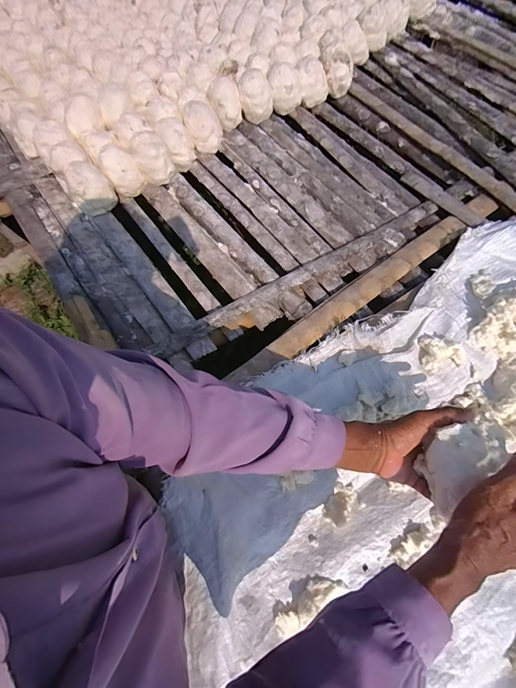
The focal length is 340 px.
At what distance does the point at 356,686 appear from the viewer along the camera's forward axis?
275 millimetres

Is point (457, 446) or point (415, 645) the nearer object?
point (415, 645)

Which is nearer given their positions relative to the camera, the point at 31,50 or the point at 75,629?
the point at 75,629

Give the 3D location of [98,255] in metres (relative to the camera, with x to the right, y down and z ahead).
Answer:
(-0.331, -0.183, 0.679)

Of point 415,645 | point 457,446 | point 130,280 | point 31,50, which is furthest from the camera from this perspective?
point 31,50

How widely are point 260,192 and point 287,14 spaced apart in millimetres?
608

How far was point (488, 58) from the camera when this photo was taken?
936 millimetres

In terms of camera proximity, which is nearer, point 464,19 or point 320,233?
point 320,233

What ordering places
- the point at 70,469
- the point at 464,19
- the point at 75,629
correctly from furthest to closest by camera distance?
the point at 464,19
the point at 70,469
the point at 75,629

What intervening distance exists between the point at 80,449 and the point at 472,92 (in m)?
1.225

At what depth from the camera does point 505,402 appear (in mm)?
543

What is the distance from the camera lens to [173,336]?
614 mm

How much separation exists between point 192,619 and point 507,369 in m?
0.611

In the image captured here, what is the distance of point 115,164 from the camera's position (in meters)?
0.690

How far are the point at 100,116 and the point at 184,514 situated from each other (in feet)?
2.754

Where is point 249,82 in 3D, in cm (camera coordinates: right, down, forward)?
(-2.1, -62.6, 78.2)

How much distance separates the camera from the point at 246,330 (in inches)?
27.11

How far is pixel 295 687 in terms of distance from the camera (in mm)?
283

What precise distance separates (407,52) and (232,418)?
121.0 centimetres

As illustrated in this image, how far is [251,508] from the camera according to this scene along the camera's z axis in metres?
0.506

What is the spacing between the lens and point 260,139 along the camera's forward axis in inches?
33.10

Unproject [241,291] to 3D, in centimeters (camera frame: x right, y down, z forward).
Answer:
(-3.4, -10.6, 67.4)

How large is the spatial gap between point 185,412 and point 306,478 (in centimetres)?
29.9
